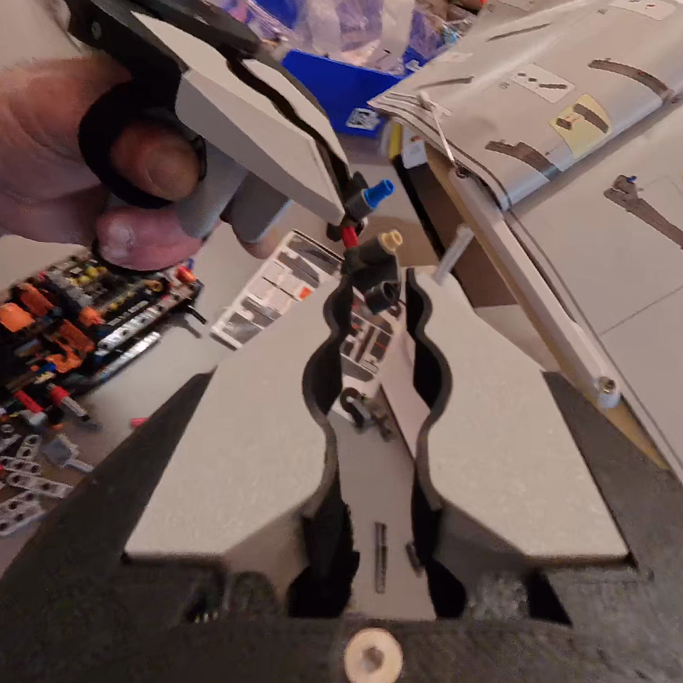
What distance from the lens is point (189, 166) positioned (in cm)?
17.0

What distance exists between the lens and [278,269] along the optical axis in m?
0.472

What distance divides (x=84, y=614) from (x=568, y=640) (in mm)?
54

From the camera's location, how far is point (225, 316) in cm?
42.1

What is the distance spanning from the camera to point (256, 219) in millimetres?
200

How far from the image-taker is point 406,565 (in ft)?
1.271

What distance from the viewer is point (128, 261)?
0.230m

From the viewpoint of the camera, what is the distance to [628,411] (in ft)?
1.077

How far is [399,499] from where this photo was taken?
1.352 feet

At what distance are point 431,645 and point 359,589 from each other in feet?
1.135

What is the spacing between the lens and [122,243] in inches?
8.58

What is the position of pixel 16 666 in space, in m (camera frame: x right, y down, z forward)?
(-0.034, 0.035, 0.056)

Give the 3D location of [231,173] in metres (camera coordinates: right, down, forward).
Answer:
(-0.036, -0.057, 0.164)

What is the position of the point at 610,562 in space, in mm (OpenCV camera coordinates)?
(35, 28, 61)
